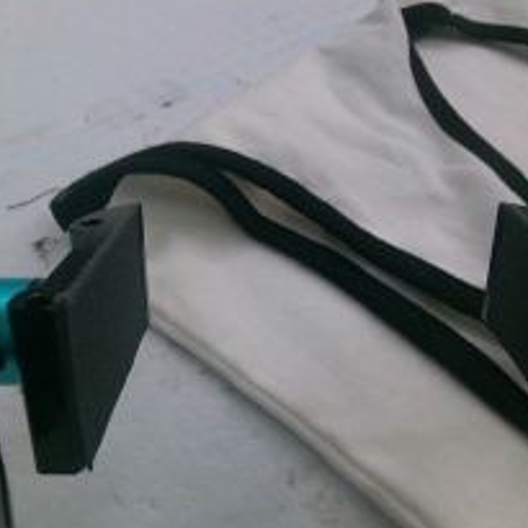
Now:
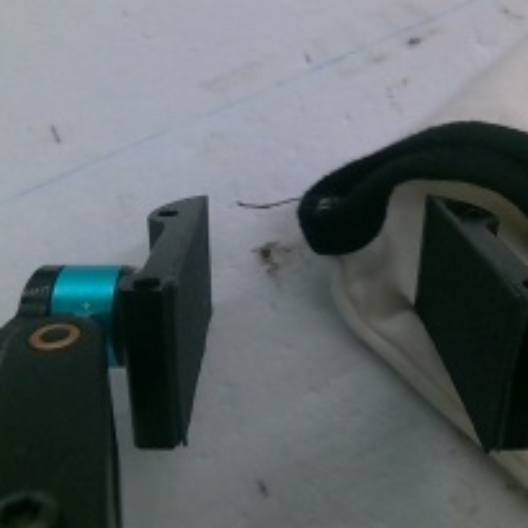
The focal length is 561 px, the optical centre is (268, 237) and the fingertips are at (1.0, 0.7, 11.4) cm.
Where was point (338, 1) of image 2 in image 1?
[114, 81]
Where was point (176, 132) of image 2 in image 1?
out of view
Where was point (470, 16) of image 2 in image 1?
[211, 86]
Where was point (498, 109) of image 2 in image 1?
[200, 134]
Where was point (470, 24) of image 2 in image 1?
[211, 90]
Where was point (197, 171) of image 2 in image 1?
out of view
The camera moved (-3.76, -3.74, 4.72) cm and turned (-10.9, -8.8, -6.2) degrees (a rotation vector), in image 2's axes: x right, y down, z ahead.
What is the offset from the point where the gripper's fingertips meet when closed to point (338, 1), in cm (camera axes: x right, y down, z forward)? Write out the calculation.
Same point in image 1: (114, 81)
Lens distortion: small
Corrected for the turn = (114, 81) rotated by (10.9, 8.8, 6.2) degrees = (220, -48)
Shift in x = 220 - 338 = -118 px
Pixels from centre = 220 - 268 = -48 px
Depth = (focal length * move right - pixels from centre * move ahead) / shift = (561 * (-3.76) - (-48) * 4.72) / (-118) = (-2109.36 - (-226.56)) / (-118) = -1882.8 / (-118) = 16.0 cm
Right of the camera = (x - centre x) * depth / focal length = (338 - 268) * 16.0 / 561 = 2.0 cm
Down from the camera = (y - centre y) * depth / focal length = (1 - 237) * 16.0 / 561 = -6.7 cm
Offset = (right, down, depth) - fingertips = (2.0, -6.7, 16.0) - (1.0, 0.7, 11.4) = (1.0, -7.4, 4.6) cm
Between the fingers? no
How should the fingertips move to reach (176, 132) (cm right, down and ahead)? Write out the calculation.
Same point in image 1: out of view, so can't triangulate
Depth by eye ~ 13.1 cm
Right of the camera = (x - centre x) * depth / focal length = (176 - 268) * 13.1 / 561 = -2.1 cm
Down from the camera = (y - centre y) * depth / focal length = (132 - 237) * 13.1 / 561 = -2.5 cm
Offset = (right, down, depth) - fingertips = (-2.1, -2.5, 13.1) - (1.0, 0.7, 11.4) = (-3.1, -3.2, 1.7) cm
Between the fingers? no
